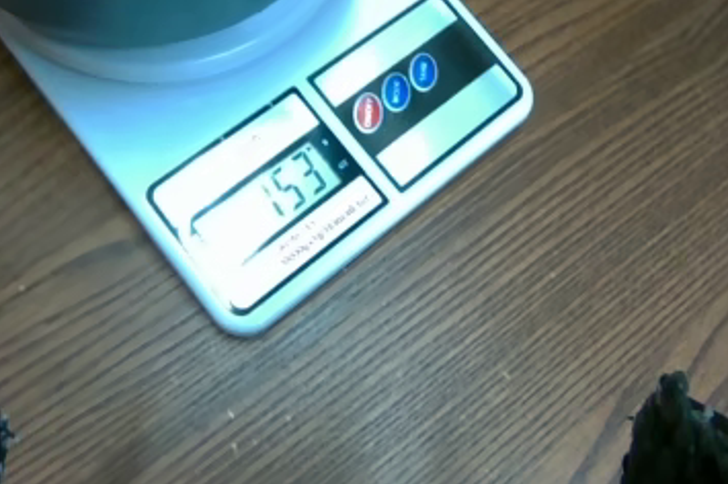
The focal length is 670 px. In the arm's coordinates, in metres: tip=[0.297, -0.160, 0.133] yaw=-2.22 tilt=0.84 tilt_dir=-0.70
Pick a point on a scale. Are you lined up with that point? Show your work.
Scale: at (273, 134)
Spot straight below the gripper: (300, 441)
Gap right in the picture ~ -0.014 m
Gap up in the picture ~ 0.104 m
Picture right, in the arm's axes = (cos(yaw), sin(yaw)) = (cos(-2.22), sin(-2.22)) = (-0.605, -0.797)
Picture up, in the arm's axes = (-sin(yaw), cos(yaw)) = (0.797, -0.605)
Move = gap right * picture right + gap up * picture up = -0.014 * (-0.605, -0.797) + 0.104 * (0.797, -0.605) = (0.091, -0.052) m
New position = tip + move = (0.297, -0.160) + (0.091, -0.052) = (0.388, -0.212) m
Distance to move = sqrt(0.091**2 + (-0.052)**2) = 0.105 m
Lined up (within 0.02 m)? 0.105 >= 0.02, so no
